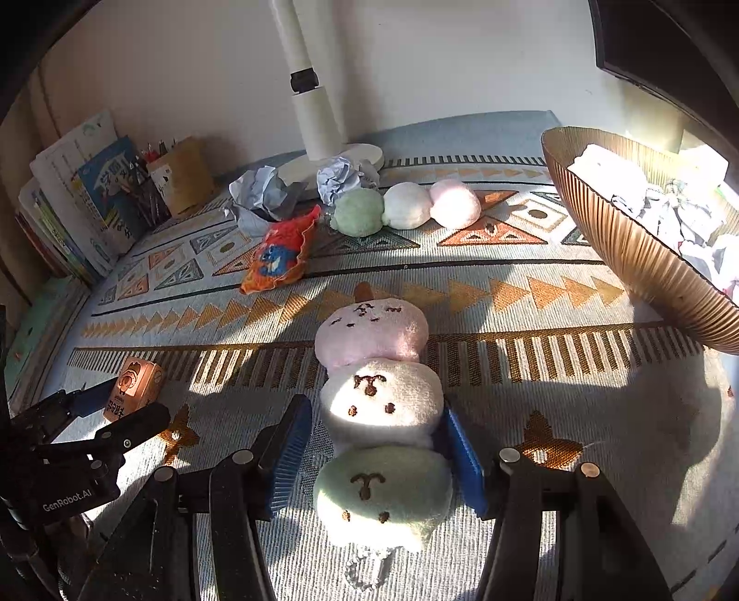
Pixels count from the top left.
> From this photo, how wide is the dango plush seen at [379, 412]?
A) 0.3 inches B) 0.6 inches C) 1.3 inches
C
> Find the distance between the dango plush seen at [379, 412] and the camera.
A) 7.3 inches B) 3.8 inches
B
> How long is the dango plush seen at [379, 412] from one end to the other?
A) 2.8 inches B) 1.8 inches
B
